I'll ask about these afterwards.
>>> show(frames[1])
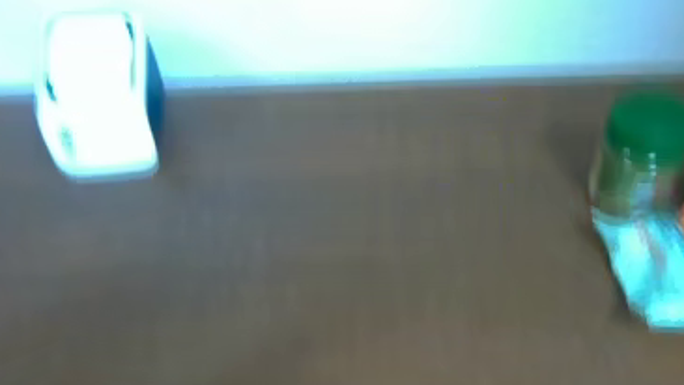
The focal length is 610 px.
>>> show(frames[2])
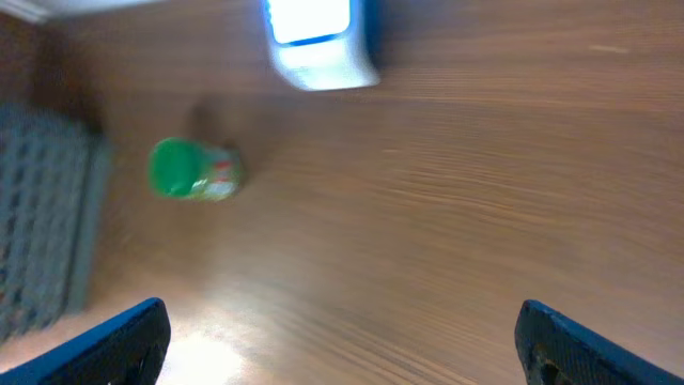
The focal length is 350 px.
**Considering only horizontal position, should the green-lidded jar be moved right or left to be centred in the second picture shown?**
Right.

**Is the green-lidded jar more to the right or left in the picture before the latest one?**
Right.

